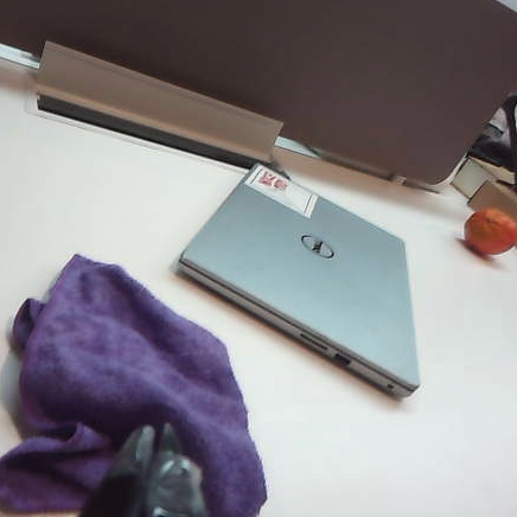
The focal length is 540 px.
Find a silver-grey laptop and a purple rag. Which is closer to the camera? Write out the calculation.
Silver-grey laptop: at (281, 250), depth: about 54.6 cm
Purple rag: at (115, 363), depth: about 30.6 cm
Comparison: 30.6 < 54.6
Answer: purple rag
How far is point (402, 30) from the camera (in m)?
0.820
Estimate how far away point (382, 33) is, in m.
0.817
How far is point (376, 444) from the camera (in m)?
0.396
